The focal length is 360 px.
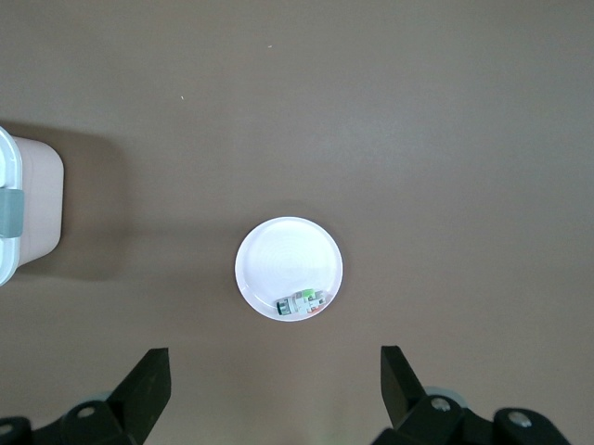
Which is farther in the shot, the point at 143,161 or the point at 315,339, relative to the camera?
the point at 315,339

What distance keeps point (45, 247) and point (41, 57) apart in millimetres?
315

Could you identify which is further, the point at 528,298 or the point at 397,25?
the point at 528,298

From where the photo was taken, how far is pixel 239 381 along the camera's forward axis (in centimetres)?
66.5

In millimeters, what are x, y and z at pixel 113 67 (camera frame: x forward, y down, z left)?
(592, -261, 308)

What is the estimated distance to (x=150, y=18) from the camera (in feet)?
1.91

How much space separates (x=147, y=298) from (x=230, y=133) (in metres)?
0.33

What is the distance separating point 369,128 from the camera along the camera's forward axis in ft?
1.98

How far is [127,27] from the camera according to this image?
1.913 ft

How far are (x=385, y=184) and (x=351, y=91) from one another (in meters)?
0.17

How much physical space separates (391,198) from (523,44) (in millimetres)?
331

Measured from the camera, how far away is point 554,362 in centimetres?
65.8

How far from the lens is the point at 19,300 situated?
646 millimetres

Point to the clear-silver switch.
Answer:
(299, 302)

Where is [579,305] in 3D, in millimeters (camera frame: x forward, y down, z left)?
(643, 148, -507)

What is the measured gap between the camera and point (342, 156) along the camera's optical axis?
61.0 centimetres

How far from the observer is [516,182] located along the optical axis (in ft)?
2.01
